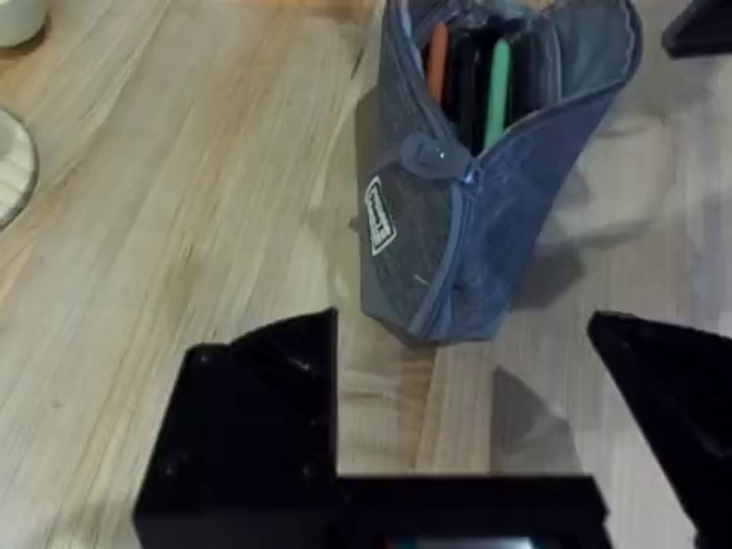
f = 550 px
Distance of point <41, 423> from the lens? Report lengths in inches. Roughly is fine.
10
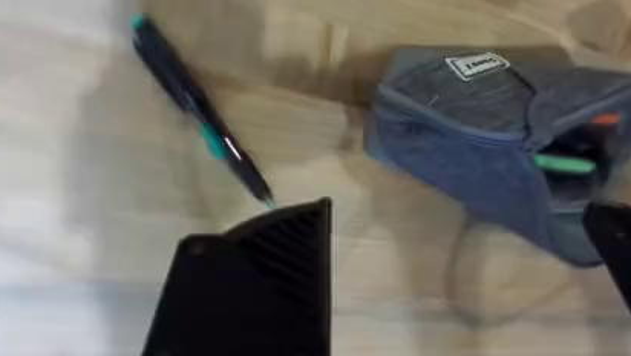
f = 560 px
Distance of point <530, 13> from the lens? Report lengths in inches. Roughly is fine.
16
